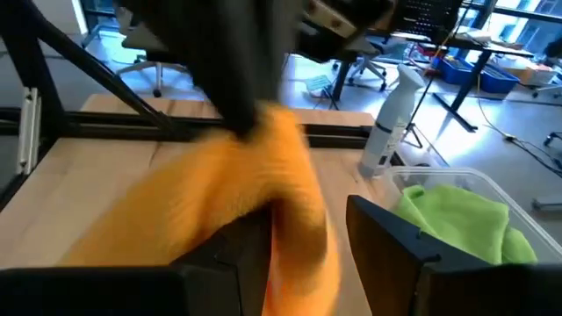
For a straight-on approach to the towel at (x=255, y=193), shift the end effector 0.8 inches left and 0.6 inches up.
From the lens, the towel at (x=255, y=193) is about 3.4 inches away.
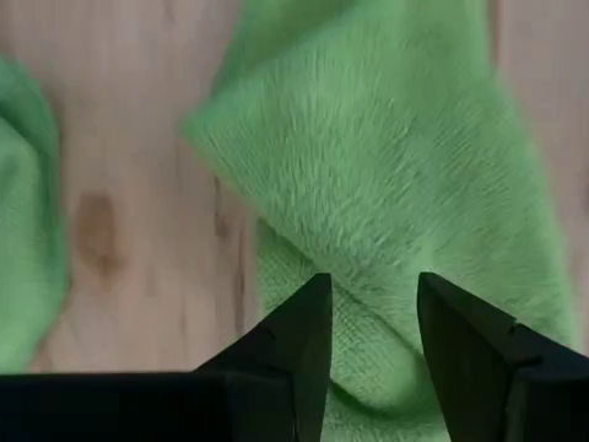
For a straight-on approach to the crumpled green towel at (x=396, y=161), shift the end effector 0.3 inches right and 1.1 inches up.
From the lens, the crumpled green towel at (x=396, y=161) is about 5.1 inches away.
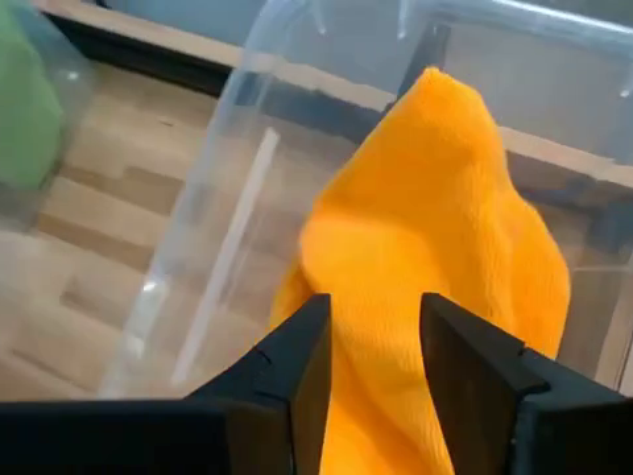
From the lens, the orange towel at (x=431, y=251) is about 7.1 inches away.
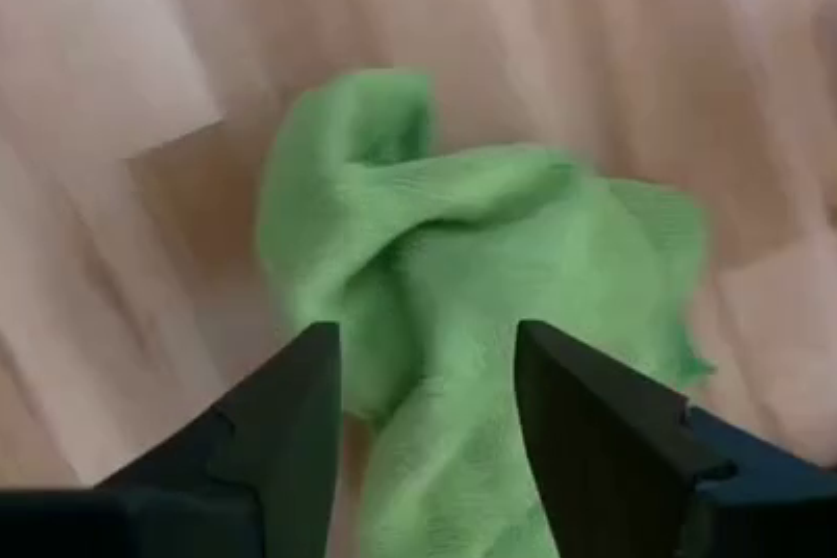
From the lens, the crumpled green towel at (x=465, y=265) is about 6.5 inches away.
